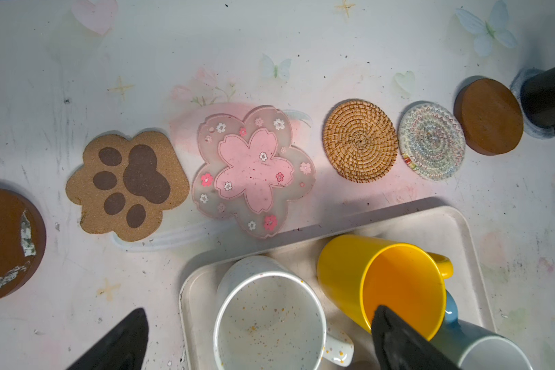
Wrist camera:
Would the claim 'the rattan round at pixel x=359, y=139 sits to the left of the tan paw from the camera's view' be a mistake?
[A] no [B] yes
[B] yes

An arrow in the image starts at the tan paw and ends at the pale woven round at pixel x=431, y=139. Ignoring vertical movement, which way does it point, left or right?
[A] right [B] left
[A] right

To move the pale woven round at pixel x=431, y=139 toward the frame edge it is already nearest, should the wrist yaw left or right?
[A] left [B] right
[A] left

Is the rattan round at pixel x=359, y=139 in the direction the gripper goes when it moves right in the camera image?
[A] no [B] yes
[B] yes

